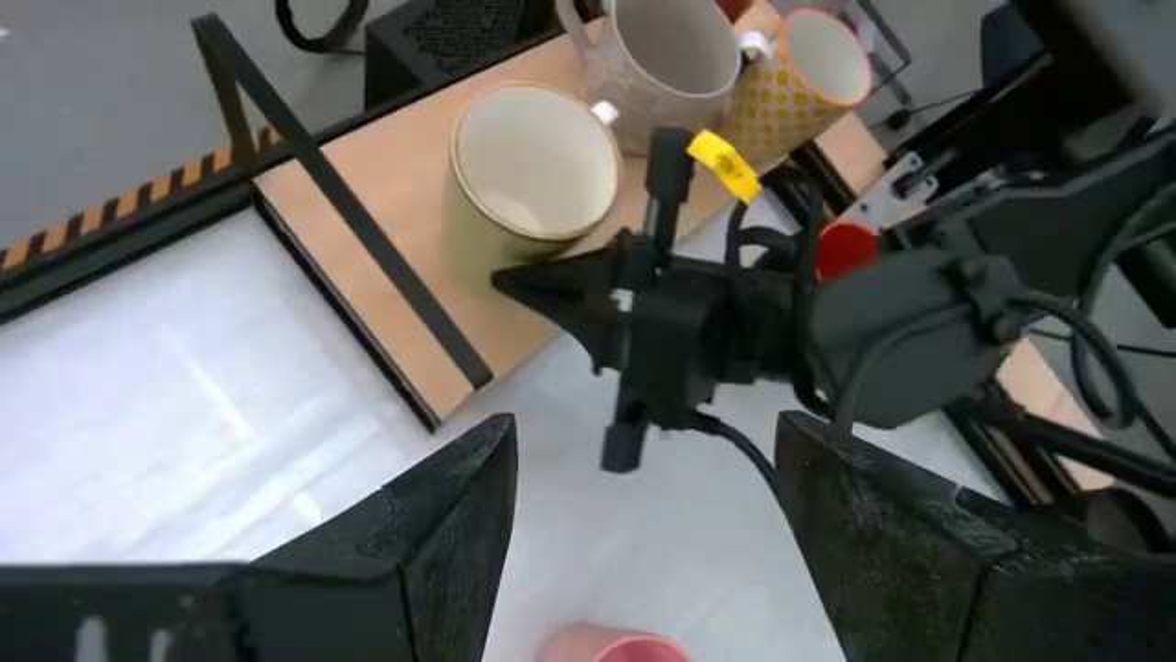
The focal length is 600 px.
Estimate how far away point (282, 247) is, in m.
0.41
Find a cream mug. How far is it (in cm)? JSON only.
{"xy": [533, 186], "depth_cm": 32.9}
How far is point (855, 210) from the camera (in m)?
0.61
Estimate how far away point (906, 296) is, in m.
0.21
